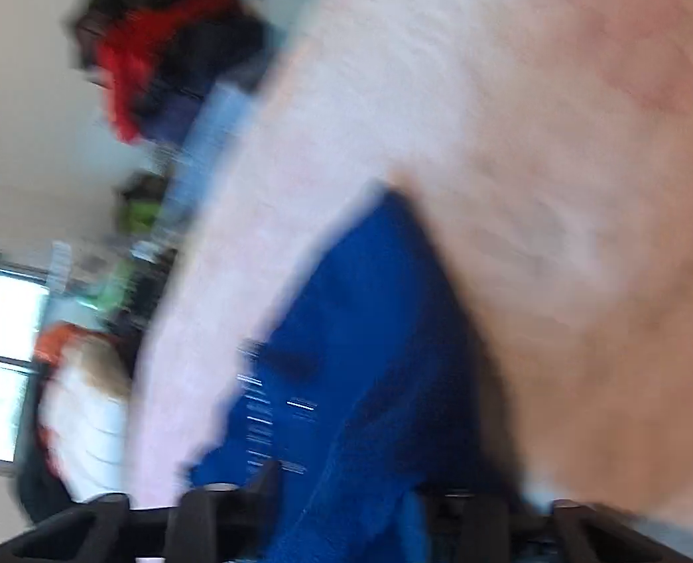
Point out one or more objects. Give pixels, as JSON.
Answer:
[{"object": "garment", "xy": [362, 374]}]

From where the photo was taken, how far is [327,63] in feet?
1.18

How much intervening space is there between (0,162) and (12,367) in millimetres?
1227

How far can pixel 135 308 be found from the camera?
30.40 inches

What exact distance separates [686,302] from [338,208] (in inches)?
8.00

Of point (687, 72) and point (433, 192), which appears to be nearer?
point (687, 72)

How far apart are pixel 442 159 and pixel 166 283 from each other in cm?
65.4

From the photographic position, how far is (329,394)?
0.22 m

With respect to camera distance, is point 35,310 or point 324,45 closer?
point 324,45

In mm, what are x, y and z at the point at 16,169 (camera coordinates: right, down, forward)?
(-1906, -729, 2376)

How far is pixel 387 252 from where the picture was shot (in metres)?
0.20

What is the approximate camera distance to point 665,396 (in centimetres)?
9.5

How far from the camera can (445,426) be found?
0.14m

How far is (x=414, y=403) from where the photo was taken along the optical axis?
0.471 feet

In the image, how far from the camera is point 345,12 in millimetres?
355

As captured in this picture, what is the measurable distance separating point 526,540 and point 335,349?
0.15 m

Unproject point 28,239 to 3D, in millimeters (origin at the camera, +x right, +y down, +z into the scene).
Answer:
(-1807, -305, 2405)

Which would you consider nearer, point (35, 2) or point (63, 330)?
point (63, 330)
